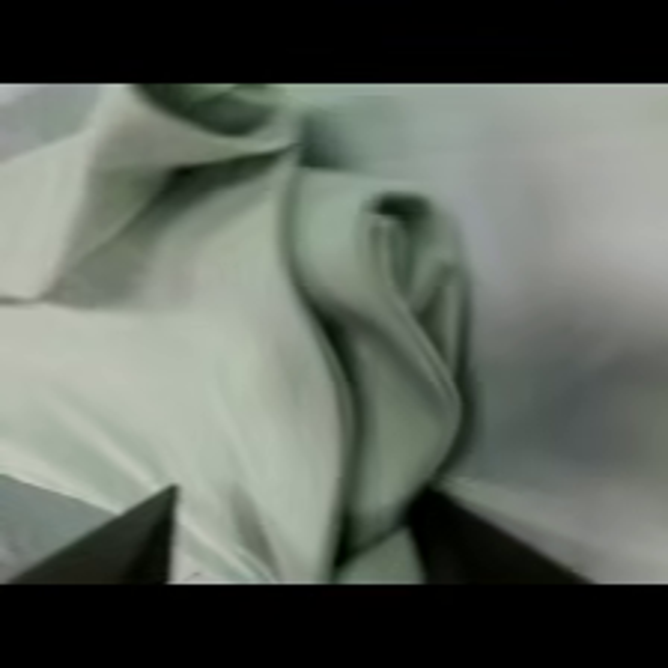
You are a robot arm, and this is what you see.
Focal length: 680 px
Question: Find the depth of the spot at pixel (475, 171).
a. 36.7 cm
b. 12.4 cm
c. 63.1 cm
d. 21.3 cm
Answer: b.

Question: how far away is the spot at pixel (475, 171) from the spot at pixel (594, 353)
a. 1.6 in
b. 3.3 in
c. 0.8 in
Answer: a.

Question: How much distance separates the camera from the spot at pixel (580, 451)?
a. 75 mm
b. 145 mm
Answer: b.

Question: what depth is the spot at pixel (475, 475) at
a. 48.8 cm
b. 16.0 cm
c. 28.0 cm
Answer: b.

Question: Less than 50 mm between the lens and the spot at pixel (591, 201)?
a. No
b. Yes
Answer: a.

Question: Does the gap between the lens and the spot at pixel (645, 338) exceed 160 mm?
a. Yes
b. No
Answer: b.

